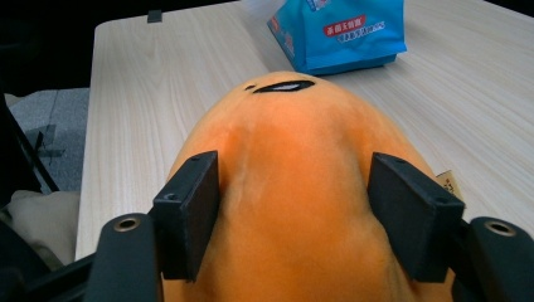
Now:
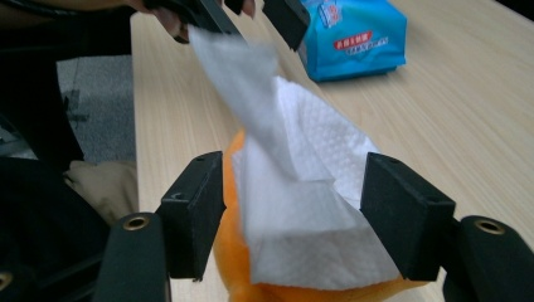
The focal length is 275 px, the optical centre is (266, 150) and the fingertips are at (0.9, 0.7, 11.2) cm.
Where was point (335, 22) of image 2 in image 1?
[323, 3]
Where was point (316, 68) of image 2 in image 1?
[306, 58]
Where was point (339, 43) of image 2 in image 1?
[330, 29]
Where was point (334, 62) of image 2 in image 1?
[325, 51]
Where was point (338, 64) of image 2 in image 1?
[330, 54]
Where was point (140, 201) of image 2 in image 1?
[79, 229]
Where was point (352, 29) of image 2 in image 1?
[342, 12]
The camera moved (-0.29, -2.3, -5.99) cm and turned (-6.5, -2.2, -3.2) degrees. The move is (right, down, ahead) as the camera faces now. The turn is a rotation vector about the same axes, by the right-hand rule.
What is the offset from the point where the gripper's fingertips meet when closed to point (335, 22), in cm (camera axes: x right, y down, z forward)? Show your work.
In image 1: (323, 3)
Lens distortion: small
Without the rotation = (323, 3) rotated by (6.5, 2.2, 3.2) degrees = (348, -37)
Shift in y = -37 − 22 = -59 px
Pixels from centre = -37 − 150 = -187 px
Depth = (focal length × move down − pixels from centre × move ahead) ÷ shift = (275 × (-2.3) − (-187) × (-5.99)) ÷ (-59) = (-632.5 − 1120.13) ÷ (-59) = -1752.63 ÷ (-59) = 29.7 cm
Right of the camera ≈ 7.5 cm
Down from the camera ≈ -14.1 cm
Offset = (right, down, depth) − fingertips = (7.5, -14.1, 29.7) − (0.9, 0.7, 11.2) = (6.6, -14.8, 18.5) cm
If I closed now, would that point be between the fingertips? no
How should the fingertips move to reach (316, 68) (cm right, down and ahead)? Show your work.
In image 1: (306, 58)
Lens distortion: small
Without the rotation = (306, 58) rotated by (6.5, 2.2, 3.2) degrees = (325, 24)
Shift in y = 24 − 68 = -44 px
Pixels from centre = 24 − 150 = -126 px
Depth = (focal length × move down − pixels from centre × move ahead) ÷ shift = (275 × (-2.3) − (-126) × (-5.99)) ÷ (-44) = (-632.5 − 754.74) ÷ (-44) = -1387.24 ÷ (-44) = 31.5 cm
Right of the camera = (x − centre x) × depth ÷ focal length = (316 − 266) × 31.5 ÷ 275 = 5.7 cm
Down from the camera = (y − centre y) × depth ÷ focal length = (68 − 150) × 31.5 ÷ 275 = -9.4 cm
Offset = (right, down, depth) − fingertips = (5.7, -9.4, 31.5) − (0.9, 0.7, 11.2) = (4.8, -10.1, 20.3) cm
If I closed now, would that point be between the fingertips? no
